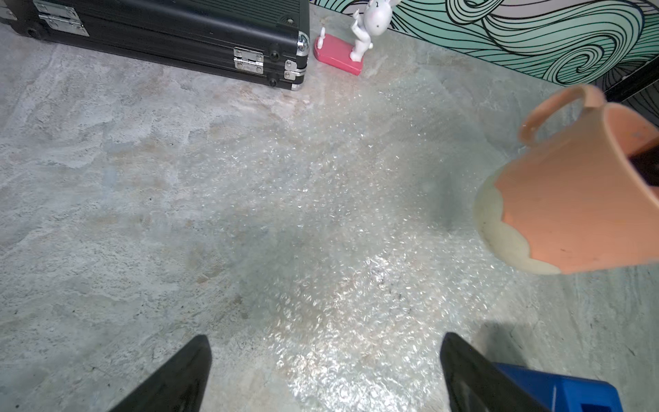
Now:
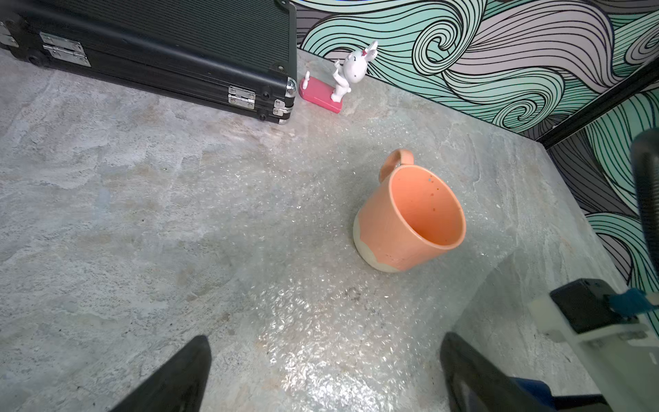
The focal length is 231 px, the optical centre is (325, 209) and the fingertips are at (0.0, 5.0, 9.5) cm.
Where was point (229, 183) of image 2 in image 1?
[239, 157]
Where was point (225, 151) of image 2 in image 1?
[234, 123]
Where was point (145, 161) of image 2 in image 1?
[151, 137]
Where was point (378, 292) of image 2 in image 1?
[406, 276]
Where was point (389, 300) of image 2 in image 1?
[418, 284]
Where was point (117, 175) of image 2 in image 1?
[123, 153]
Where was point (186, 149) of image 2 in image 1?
[193, 122]
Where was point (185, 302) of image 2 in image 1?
[196, 284]
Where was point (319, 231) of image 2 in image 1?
[337, 209]
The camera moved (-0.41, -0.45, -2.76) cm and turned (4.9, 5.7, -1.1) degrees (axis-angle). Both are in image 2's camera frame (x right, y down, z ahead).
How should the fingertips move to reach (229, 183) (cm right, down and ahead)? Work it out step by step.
In image 1: (239, 157)
Lens distortion: small
Corrected for the turn = (239, 157) rotated by (-4.9, -5.7, 1.1) degrees = (214, 174)
Parallax in x = 214 - 229 = -15 px
Pixels from centre = 214 - 325 = -111 px
Depth = (focal length * move right - pixels from centre * move ahead) / parallax = (231 * (-0.41) - (-111) * (-2.76)) / (-15) = (-94.71 - 306.36) / (-15) = -401.07 / (-15) = 26.7 cm
Right of the camera ~ -11.0 cm
Down from the camera ~ -2.8 cm
Offset = (right, down, depth) - fingertips = (-11.0, -2.8, 26.7) - (0.0, 5.0, 9.5) = (-11.0, -7.8, 17.2) cm
Would closing now pinch that exact spot? no
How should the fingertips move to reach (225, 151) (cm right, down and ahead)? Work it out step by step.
In image 1: (234, 123)
Lens distortion: small
Corrected for the turn = (234, 123) rotated by (-4.9, -5.7, 1.1) degrees = (211, 140)
Parallax in x = 211 - 225 = -14 px
Pixels from centre = 211 - 325 = -114 px
Depth = (focal length * move right - pixels from centre * move ahead) / parallax = (231 * (-0.41) - (-114) * (-2.76)) / (-14) = (-94.71 - 314.64) / (-14) = -409.35 / (-14) = 29.2 cm
Right of the camera ~ -12.7 cm
Down from the camera ~ -6.8 cm
Offset = (right, down, depth) - fingertips = (-12.7, -6.8, 29.2) - (0.0, 5.0, 9.5) = (-12.7, -11.8, 19.7) cm
Would closing now pinch that exact spot? no
